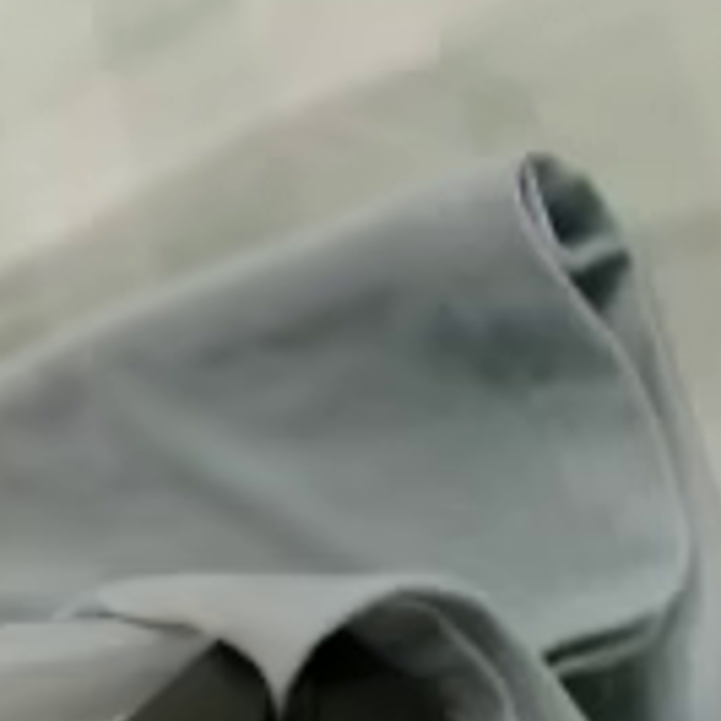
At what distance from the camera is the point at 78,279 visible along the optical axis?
0.28m

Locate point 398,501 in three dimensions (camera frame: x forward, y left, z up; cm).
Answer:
(22.8, -0.7, -2.6)

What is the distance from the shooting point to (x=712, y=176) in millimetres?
205

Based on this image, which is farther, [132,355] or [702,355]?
[132,355]

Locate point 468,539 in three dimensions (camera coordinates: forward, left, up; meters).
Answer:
(0.221, -0.019, -0.032)

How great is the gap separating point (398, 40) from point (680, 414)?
3.44 inches

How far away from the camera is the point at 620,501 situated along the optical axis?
21.0 centimetres

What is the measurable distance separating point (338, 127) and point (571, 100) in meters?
0.05

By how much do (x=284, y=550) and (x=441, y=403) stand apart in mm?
43

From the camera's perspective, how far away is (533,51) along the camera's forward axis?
22.1cm

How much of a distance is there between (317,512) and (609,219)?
7.6 cm

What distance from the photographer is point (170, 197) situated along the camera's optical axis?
0.27 metres

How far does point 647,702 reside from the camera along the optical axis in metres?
0.21

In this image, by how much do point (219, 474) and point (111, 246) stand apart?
63mm

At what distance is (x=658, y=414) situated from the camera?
0.21 m

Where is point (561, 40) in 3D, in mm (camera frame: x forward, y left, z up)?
(218, -34, 55)

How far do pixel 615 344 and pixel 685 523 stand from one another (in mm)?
31

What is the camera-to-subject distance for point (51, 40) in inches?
11.18

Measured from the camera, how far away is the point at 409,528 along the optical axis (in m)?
0.23
